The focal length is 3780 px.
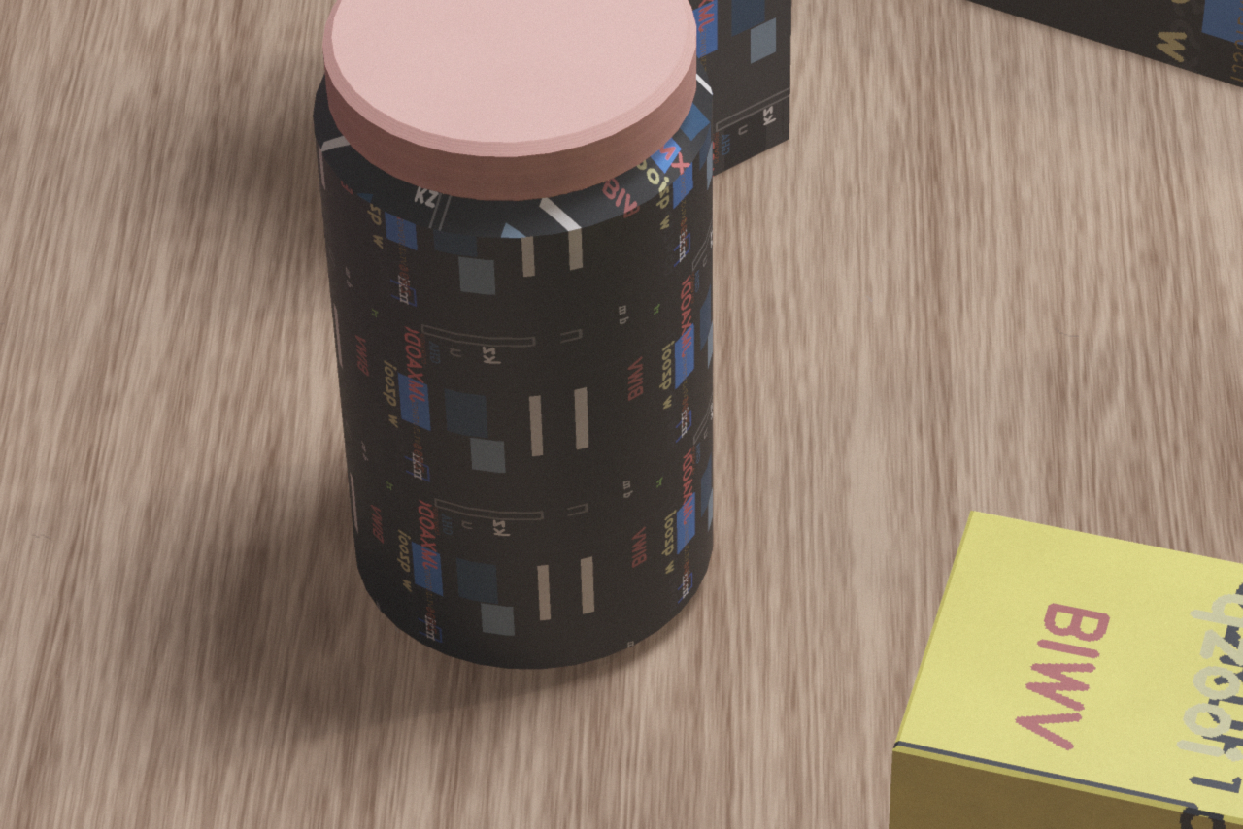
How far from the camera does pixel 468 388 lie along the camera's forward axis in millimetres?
771

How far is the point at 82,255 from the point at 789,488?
193 mm

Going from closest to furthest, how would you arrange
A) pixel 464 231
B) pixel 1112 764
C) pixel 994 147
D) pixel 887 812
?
pixel 1112 764
pixel 464 231
pixel 887 812
pixel 994 147

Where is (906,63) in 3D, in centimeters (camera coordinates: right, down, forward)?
(7.4, -9.2, 98.7)

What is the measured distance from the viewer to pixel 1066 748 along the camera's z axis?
68.8cm

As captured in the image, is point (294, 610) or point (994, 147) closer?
point (294, 610)

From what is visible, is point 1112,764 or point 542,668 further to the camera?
point 542,668

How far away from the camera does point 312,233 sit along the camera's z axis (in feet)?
3.09

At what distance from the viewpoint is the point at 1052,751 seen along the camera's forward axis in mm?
687

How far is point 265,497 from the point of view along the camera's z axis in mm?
877

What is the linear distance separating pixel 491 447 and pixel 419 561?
45 millimetres

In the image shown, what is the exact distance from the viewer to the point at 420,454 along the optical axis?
31.14 inches

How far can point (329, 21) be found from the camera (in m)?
0.76

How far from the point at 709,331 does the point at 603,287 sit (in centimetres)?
5.2

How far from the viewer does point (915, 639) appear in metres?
0.84

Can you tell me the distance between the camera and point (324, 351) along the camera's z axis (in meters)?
0.91

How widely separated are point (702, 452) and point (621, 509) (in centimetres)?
2.8

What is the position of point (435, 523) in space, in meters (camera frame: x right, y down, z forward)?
(-0.040, 0.023, 0.803)

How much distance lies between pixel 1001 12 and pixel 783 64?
0.277ft

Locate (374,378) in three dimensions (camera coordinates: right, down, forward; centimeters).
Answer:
(-5.1, -0.8, 78.6)

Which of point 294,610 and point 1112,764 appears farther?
point 294,610

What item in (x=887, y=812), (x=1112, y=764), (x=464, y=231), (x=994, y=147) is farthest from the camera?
(x=994, y=147)
